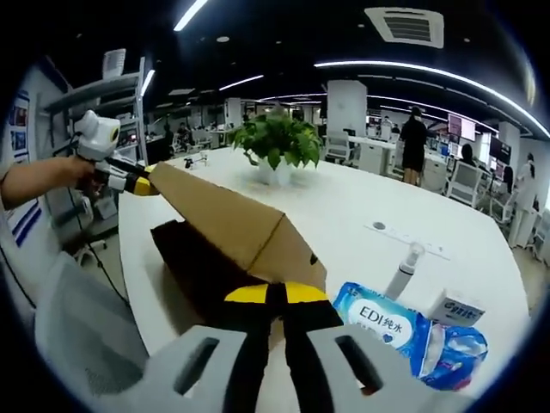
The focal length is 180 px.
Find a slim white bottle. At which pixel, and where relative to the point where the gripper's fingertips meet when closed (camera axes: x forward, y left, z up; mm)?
(404,271), offset (80, -182, -47)

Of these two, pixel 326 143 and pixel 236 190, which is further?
pixel 326 143

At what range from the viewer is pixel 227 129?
585.5 cm

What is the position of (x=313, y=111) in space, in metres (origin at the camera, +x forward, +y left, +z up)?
(5.485, -1.270, 3.112)

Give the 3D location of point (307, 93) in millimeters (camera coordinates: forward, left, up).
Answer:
(5240, -1063, 3709)

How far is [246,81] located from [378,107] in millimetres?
4459

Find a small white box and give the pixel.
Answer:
(455, 308)

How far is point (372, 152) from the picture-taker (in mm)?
2655

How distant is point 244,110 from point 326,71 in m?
3.210

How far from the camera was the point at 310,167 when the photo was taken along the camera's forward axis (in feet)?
3.396

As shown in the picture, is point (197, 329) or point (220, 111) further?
point (220, 111)

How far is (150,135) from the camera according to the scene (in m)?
4.985

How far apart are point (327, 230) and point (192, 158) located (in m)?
1.296

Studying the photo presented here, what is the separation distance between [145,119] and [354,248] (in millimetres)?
7262

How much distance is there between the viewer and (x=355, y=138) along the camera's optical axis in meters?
3.183

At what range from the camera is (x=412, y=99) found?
12.607 ft

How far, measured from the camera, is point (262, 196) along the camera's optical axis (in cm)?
65.4

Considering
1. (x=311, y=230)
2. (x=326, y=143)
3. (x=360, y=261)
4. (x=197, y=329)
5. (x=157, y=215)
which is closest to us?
(x=197, y=329)

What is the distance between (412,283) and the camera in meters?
0.265
